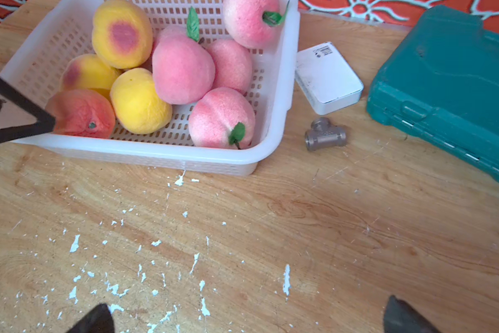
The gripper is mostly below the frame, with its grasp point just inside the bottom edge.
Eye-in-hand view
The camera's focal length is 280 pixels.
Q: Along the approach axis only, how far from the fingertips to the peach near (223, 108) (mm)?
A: 244 mm
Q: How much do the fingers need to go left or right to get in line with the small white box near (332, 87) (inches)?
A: 4.3 in to the right
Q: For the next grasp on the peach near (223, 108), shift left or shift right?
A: left
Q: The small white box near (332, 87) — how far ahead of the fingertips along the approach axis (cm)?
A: 32.6 cm
